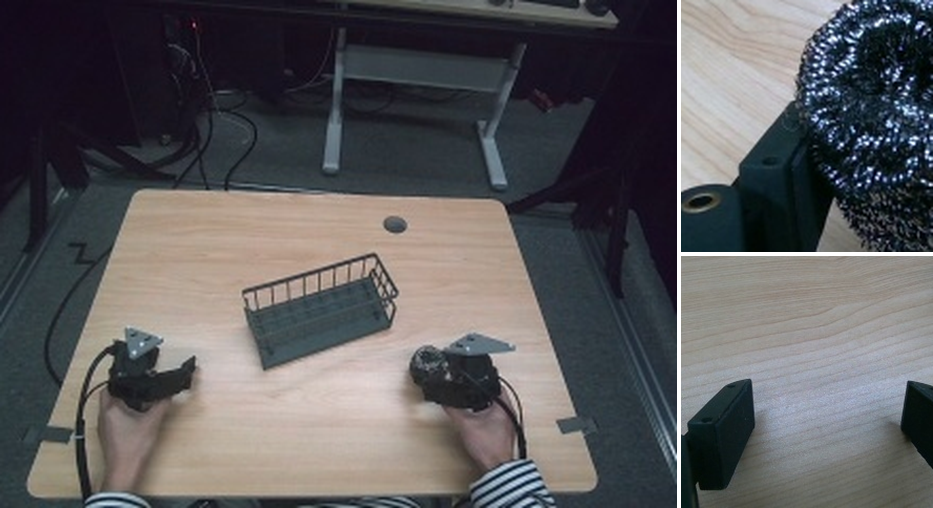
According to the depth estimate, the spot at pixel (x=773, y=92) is 154 mm from the camera.
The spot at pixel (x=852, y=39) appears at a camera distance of 78 mm.
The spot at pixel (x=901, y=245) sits 75 mm from the camera.
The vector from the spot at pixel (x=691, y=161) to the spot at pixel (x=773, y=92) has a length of 34 mm.
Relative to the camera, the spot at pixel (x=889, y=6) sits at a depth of 77 mm.
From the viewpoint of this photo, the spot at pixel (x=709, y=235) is 65 mm away.
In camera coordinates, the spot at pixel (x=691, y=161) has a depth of 150 mm.
